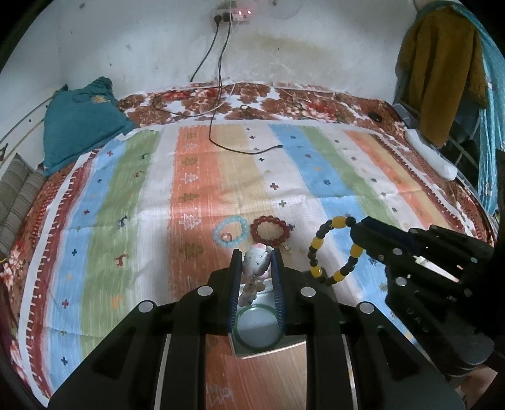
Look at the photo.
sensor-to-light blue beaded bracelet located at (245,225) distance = 14.3 in
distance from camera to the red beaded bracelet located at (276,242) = 13.4 in
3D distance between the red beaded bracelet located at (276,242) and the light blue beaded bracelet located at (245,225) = 2.6 in
